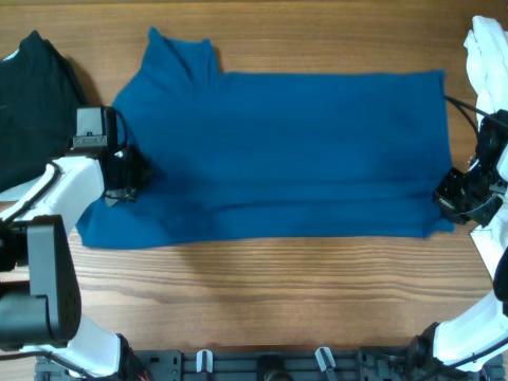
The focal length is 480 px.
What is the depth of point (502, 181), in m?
0.725
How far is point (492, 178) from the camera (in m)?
0.726
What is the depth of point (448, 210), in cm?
83.7
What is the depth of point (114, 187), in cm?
77.1
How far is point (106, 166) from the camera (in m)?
0.672
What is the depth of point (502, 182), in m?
0.724
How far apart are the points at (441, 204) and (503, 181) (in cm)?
12.9
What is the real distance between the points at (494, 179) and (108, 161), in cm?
56.7
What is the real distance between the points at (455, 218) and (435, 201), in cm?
4.5
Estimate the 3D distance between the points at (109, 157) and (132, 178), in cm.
14.4
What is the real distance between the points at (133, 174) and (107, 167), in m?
0.151
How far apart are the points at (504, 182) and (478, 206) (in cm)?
8.3
